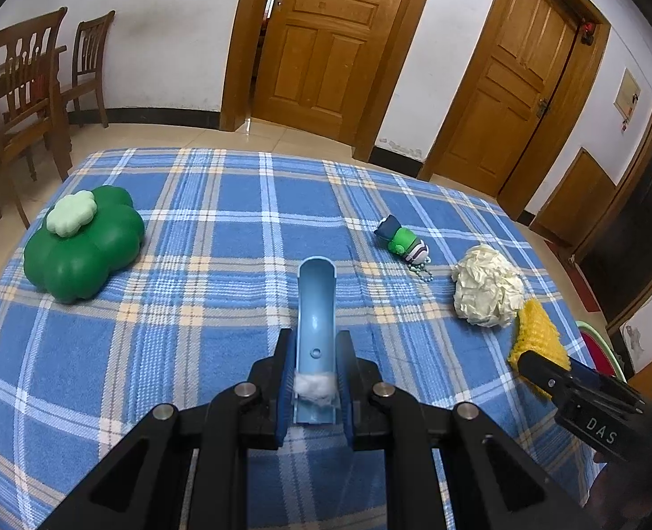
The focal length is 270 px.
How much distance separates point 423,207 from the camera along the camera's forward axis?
0.902 ft

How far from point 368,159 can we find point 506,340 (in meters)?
1.636

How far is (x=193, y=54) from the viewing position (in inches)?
44.21

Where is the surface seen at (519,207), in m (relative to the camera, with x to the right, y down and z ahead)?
(1.540, -0.460, 1.736)

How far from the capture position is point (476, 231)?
276 millimetres

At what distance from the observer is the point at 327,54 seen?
1.359 meters

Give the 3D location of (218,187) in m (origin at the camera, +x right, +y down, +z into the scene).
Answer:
(-0.090, -0.065, 0.212)

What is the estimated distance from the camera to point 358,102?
5.060 ft

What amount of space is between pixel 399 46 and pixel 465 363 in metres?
1.595

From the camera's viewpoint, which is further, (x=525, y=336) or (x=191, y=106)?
(x=191, y=106)

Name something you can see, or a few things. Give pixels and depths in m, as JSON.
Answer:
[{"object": "light blue curved scoop", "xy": [317, 320], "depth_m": 0.118}]

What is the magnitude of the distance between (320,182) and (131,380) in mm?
223

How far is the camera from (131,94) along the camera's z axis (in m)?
1.241

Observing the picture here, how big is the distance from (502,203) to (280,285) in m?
2.371

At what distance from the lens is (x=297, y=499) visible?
0.279 ft

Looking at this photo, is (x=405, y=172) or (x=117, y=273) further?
(x=405, y=172)

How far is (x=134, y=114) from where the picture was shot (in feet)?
4.449

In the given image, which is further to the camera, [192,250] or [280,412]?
[192,250]
